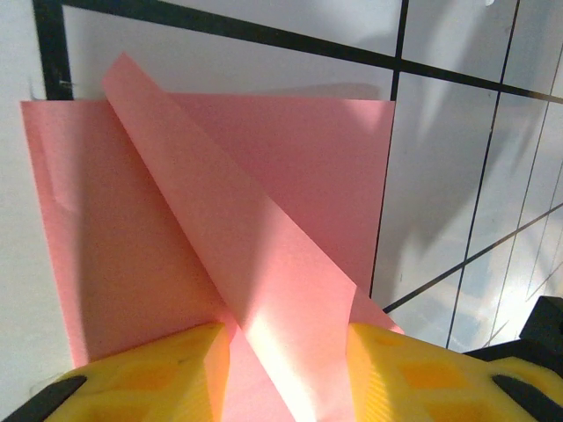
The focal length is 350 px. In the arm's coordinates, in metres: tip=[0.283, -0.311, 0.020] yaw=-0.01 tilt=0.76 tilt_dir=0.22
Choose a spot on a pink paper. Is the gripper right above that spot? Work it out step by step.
Pink paper: at (288, 296)
Going straight down, the gripper lands at: (285, 339)
Error right in the picture ≈ -0.004 m
Error up in the picture ≈ 0.018 m
Picture right, in the arm's axes = (cos(yaw), sin(yaw)) = (cos(-0.01), sin(-0.01)) = (1.000, -0.010)
Picture up, in the arm's axes = (-sin(yaw), cos(yaw)) = (0.010, 1.000)
Move = error right × picture right + error up × picture up = -0.004 × (1.000, -0.010) + 0.018 × (0.010, 1.000) = (-0.004, 0.018) m
Target = tip + move = (0.283, -0.311) + (-0.004, 0.018) = (0.279, -0.293) m
Distance to move = √((-0.004)² + 0.018²) = 0.018 m
Lined up (within 0.02 m)? 0.018 < 0.02, so yes
